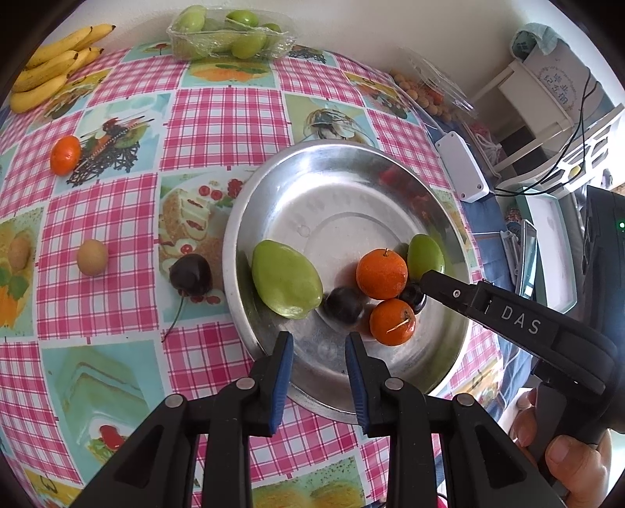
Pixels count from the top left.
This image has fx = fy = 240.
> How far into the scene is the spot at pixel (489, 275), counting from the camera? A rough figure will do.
Around 296 mm
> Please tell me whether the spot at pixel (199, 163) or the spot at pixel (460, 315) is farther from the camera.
The spot at pixel (460, 315)
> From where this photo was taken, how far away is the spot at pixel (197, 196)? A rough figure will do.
Around 163 mm
